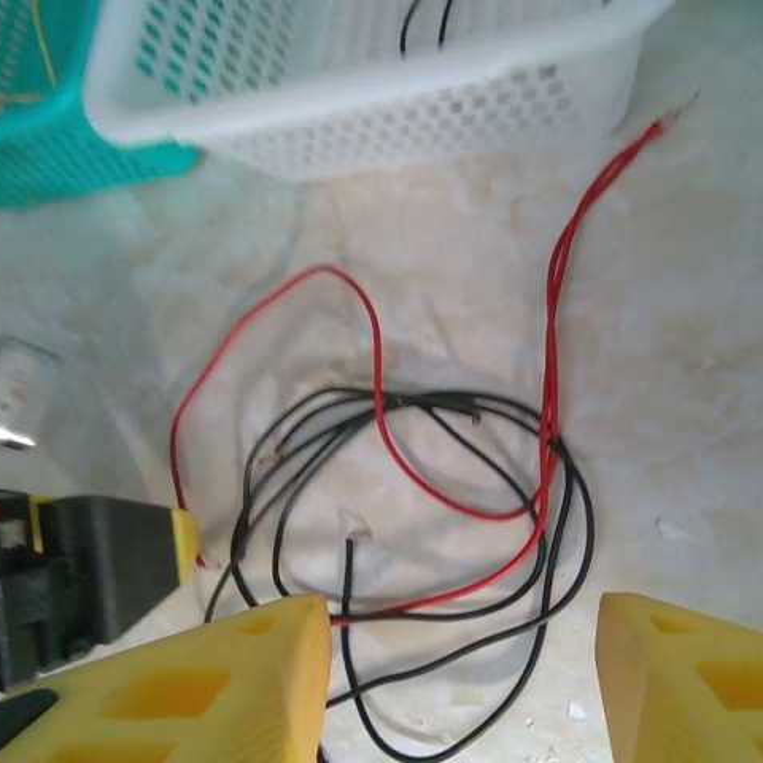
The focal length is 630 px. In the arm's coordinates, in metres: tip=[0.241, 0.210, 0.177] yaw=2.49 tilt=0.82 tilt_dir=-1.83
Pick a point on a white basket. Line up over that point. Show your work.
White basket: at (302, 88)
Going straight down, the gripper lands at: (626, 592)
Gap right in the image ≈ -0.086 m
Gap up in the image ≈ 0.179 m
Image right, in the arm's axes = (cos(yaw), sin(yaw)) = (cos(2.49), sin(2.49)) = (-0.795, 0.606)
Image up, in the arm's axes = (-sin(yaw), cos(yaw)) = (-0.606, -0.795)
Move = gap right × image right + gap up × image up = -0.086 × (-0.795, 0.606) + 0.179 × (-0.606, -0.795) = (-0.040, -0.194) m
Target = tip + move = (0.241, 0.210) + (-0.040, -0.194) = (0.201, 0.016) m
Length of the move = √((-0.040)² + (-0.194)²) = 0.198 m
Lined up before the move (within 0.02 m)? 0.198 ≥ 0.02, so no
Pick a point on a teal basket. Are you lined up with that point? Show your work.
Teal basket: at (30, 151)
Going straight down, the gripper lands at: (626, 592)
Gap right in the image ≈ -0.289 m
Gap up in the image ≈ 0.232 m
Image right, in the arm's axes = (cos(yaw), sin(yaw)) = (cos(2.49), sin(2.49)) = (-0.795, 0.606)
Image up, in the arm's axes = (-sin(yaw), cos(yaw)) = (-0.606, -0.795)
Move = gap right × image right + gap up × image up = -0.289 × (-0.795, 0.606) + 0.232 × (-0.606, -0.795) = (0.089, -0.360) m
Target = tip + move = (0.241, 0.210) + (0.089, -0.360) = (0.330, -0.150) m
Length of the move = √(0.089² + (-0.360)²) = 0.371 m
Lined up (within 0.02 m)? 0.371 ≥ 0.02, so no
